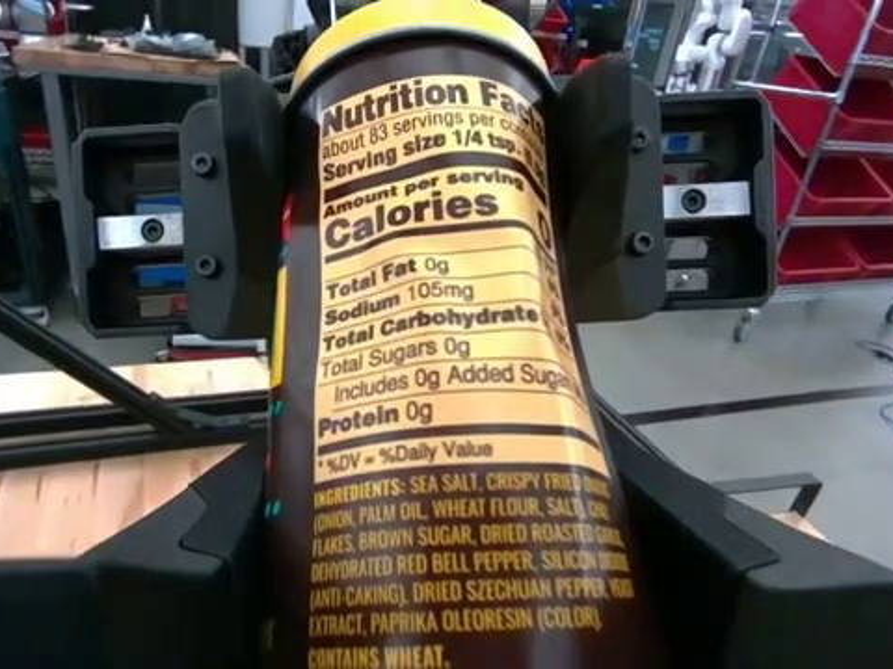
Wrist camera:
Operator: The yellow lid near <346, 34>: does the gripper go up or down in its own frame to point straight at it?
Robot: Up.
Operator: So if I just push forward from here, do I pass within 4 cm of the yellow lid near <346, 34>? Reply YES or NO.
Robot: NO
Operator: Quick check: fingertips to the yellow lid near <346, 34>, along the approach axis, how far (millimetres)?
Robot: Approximately 12 mm.
